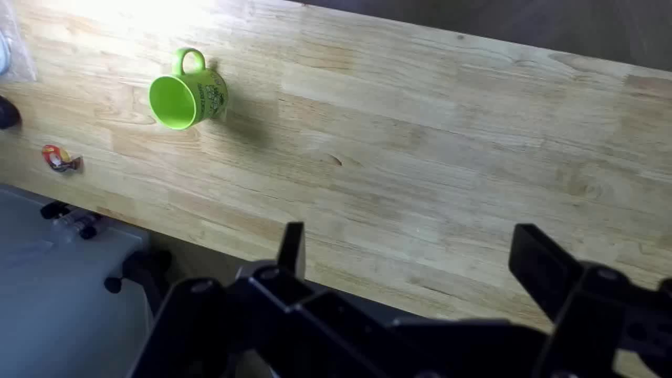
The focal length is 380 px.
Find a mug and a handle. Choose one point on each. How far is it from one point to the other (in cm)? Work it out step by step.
Mug: at (195, 100), depth ≈ 58.1 cm
Handle: at (178, 71), depth ≈ 58.6 cm
Difference in the image plane ≈ 5.2 cm
Depth difference = 58.6 - 58.1 = 0.5 cm
Distance = √(difference in the image plane² + depth difference²) = √(5.2² + 0.5²) = 5.2 cm
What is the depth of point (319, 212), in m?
0.72
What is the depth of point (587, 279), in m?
0.11
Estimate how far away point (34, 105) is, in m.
0.81
